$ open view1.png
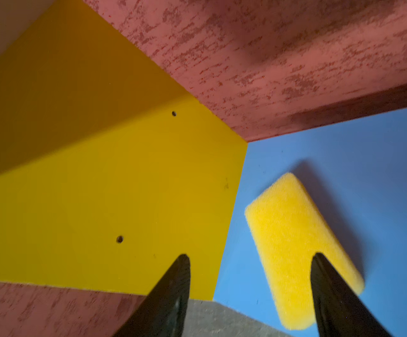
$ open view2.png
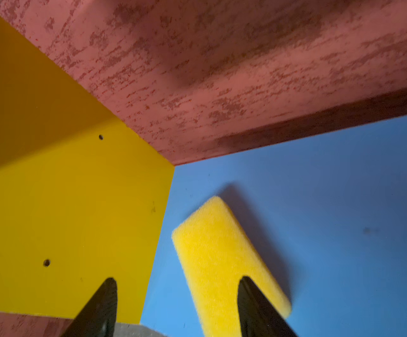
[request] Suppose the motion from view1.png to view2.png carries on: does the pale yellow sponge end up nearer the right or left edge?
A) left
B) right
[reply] A
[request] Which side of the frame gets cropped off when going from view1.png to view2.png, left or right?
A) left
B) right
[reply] A
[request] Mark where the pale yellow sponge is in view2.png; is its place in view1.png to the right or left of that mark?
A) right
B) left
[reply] A
